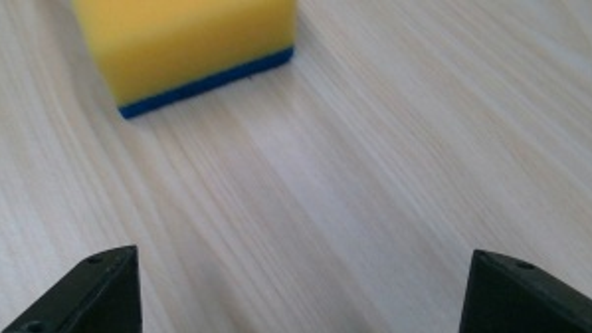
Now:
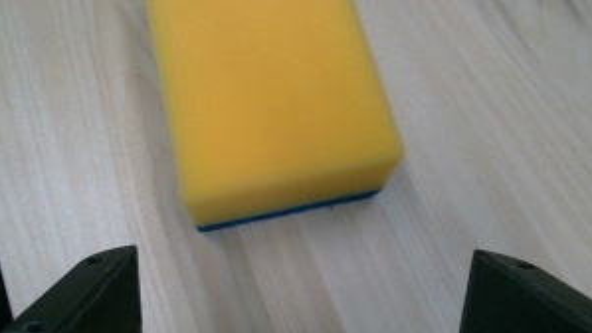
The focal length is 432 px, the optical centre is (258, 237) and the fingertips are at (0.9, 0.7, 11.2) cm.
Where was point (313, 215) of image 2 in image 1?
[237, 90]
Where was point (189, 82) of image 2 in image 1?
out of view
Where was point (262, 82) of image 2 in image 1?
out of view
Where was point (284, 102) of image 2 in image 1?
out of view
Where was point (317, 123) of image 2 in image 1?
out of view
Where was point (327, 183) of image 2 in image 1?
[236, 34]
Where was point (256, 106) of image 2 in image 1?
out of view
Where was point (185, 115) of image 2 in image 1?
out of view
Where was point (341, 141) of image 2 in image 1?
out of view
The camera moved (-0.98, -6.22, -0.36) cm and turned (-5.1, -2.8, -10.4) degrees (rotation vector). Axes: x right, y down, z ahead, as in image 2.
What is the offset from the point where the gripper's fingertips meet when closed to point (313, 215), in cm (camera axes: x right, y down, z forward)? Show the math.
Match in image 1: (237, 90)
Lens distortion: small
Corrected for the turn = (237, 90) rotated by (5.1, 2.8, 10.4) degrees = (289, 46)
Shift in y = 46 − 215 = -169 px
Pixels from centre = 46 − 237 = -191 px
Depth = (focal length × move down − pixels from centre × move ahead) ÷ shift = (432 × (-6.22) − (-191) × (-0.36)) ÷ (-169) = (-2687.04 − 68.76) ÷ (-169) = -2755.8 ÷ (-169) = 16.3 cm
Right of the camera = (x − centre x) × depth ÷ focal length = (313 − 258) × 16.3 ÷ 432 = 2.1 cm
Down from the camera = (y − centre y) × depth ÷ focal length = (215 − 237) × 16.3 ÷ 432 = -0.8 cm
From the fingertips = (right, down, depth) − fingertips = (2.1, -0.8, 16.3) − (0.9, 0.7, 11.2) = (1.2, -1.5, 5.1) cm
Between the fingers? no
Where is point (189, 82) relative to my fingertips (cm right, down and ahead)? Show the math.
Match in image 1: out of view, so can't triangulate
Estimated depth ≈ 13.6 cm
Right of the camera = (x − centre x) × depth ÷ focal length = (189 − 258) × 13.6 ÷ 432 = -2.2 cm
Down from the camera = (y − centre y) × depth ÷ focal length = (82 − 237) × 13.6 ÷ 432 = -4.9 cm
From the fingertips = (right, down, depth) − fingertips = (-2.2, -4.9, 13.6) − (0.9, 0.7, 11.2) = (-3.1, -5.6, 2.4) cm
Between the fingers? no
